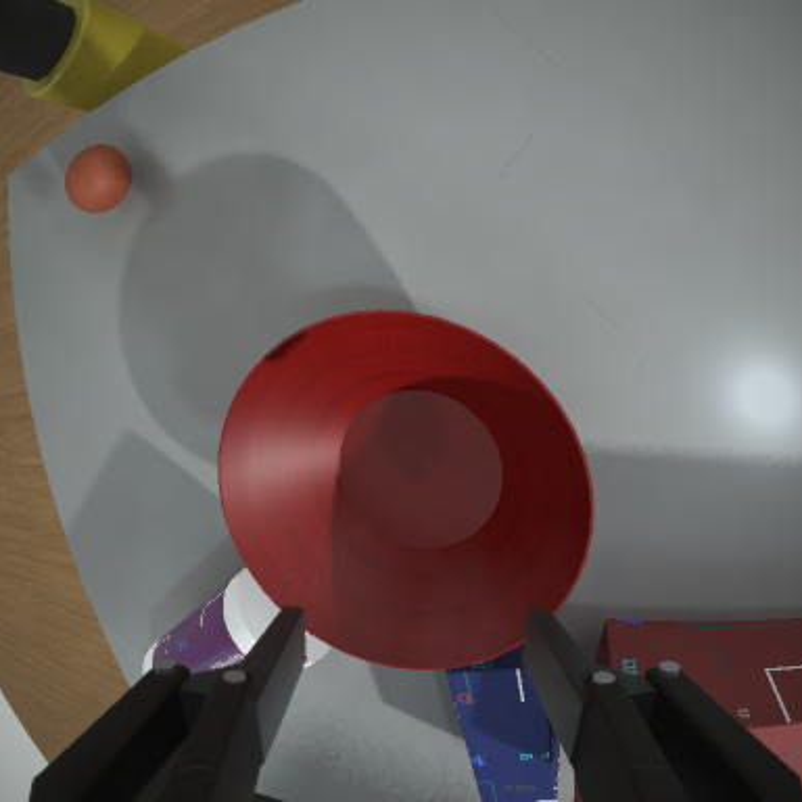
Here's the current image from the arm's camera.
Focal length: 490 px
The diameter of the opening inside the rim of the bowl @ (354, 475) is 15.1 centimeters.
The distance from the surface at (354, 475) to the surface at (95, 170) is 22.3 centimeters.
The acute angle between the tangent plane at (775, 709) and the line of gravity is 0°.
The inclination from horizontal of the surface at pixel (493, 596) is 54°.
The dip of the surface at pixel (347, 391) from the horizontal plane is 52°.
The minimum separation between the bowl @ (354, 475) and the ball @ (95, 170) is 15.8 centimeters.
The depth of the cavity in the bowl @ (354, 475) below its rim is 4.9 centimeters.
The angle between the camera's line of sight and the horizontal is 70°.
